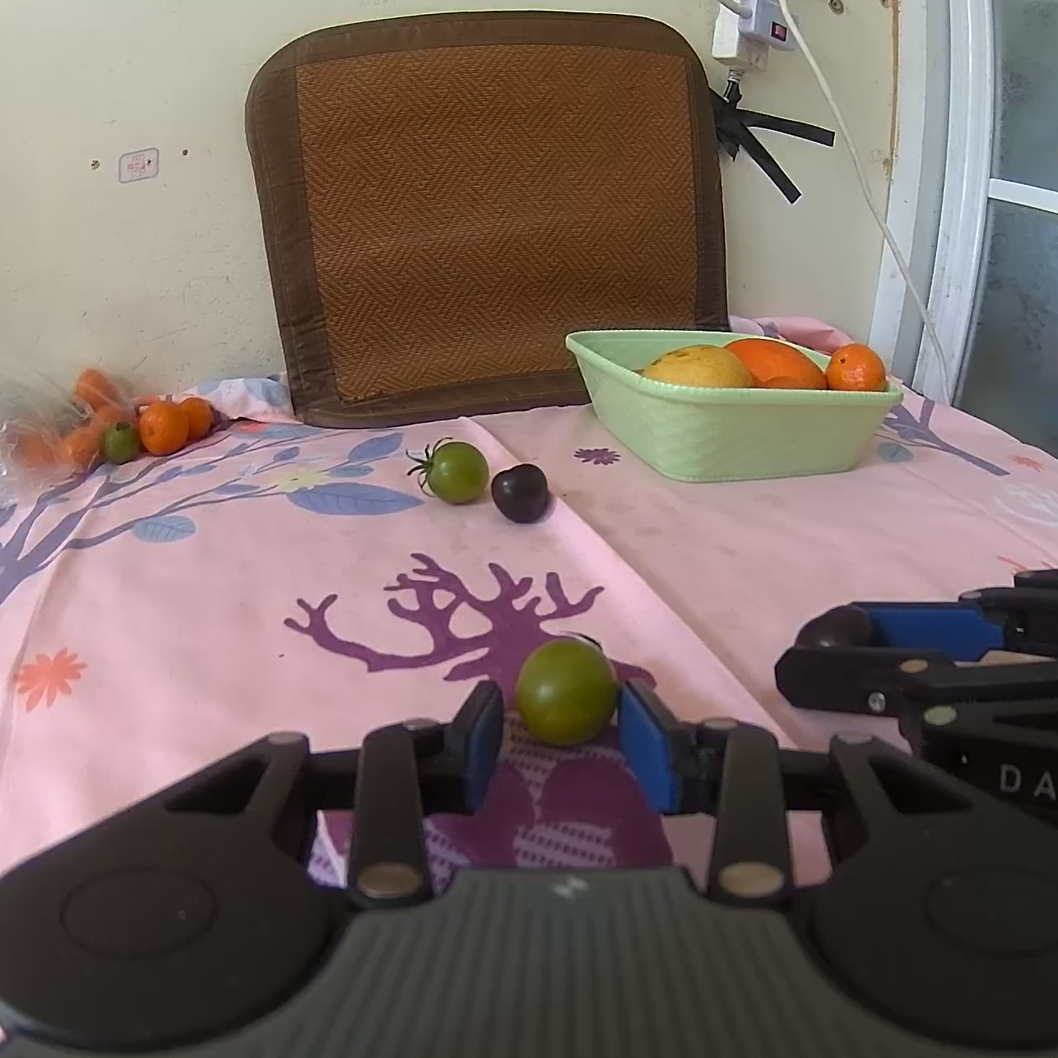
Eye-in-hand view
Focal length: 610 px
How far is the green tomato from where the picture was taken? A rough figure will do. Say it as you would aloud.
One hundred forty-eight millimetres.

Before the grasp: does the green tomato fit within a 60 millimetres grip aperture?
Yes.

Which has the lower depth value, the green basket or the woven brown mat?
The green basket.

